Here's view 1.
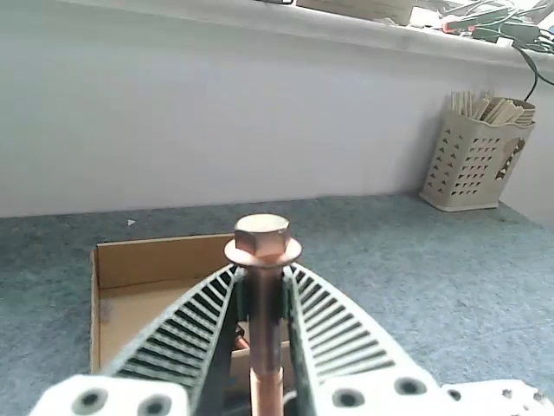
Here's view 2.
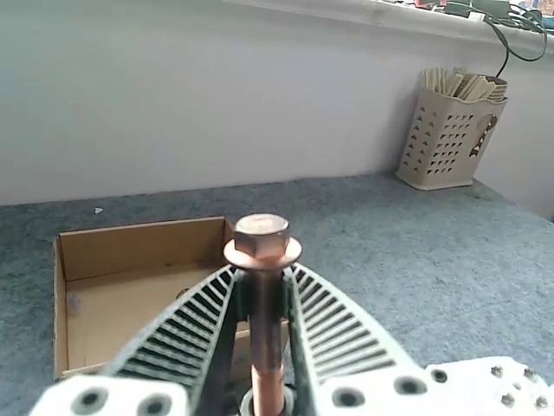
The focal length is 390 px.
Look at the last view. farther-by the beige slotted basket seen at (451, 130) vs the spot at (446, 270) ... 138 mm
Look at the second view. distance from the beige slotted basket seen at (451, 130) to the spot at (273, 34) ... 318 mm
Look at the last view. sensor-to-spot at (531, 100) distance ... 745 mm
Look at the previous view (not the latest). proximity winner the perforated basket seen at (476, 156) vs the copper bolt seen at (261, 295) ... the copper bolt
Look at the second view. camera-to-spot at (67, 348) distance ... 297 mm
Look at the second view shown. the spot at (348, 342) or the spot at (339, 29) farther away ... the spot at (339, 29)
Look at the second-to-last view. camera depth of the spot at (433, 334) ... 396 mm
